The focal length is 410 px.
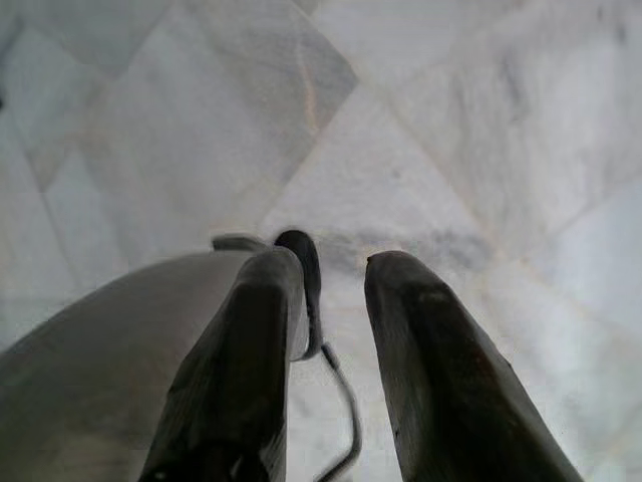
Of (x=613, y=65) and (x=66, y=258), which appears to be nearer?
(x=613, y=65)

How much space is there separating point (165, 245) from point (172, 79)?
27.2 cm

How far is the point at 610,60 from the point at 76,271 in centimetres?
91.8

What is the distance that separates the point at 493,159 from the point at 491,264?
0.534 feet

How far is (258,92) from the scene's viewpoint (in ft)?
2.138

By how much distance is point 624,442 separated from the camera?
62.5 centimetres

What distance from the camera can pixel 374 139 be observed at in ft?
2.087

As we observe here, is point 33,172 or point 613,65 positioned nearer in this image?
point 613,65

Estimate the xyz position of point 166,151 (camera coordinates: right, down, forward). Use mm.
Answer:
(-256, -136, 668)

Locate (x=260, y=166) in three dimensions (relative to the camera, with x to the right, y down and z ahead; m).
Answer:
(-0.098, -0.108, 0.652)

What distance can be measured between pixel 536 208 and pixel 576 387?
0.285 meters

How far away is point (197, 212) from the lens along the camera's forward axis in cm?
66.4

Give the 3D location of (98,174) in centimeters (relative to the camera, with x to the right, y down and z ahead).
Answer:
(-37.5, -10.0, 68.2)

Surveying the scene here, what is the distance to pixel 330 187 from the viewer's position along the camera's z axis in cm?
64.2

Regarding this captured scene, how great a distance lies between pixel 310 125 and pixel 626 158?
0.485 metres

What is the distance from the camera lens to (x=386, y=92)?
2.079 feet

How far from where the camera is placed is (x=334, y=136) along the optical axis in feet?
2.102

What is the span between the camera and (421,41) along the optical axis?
629 mm

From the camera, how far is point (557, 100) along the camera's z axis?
24.36 inches

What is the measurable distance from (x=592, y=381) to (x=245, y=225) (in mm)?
595
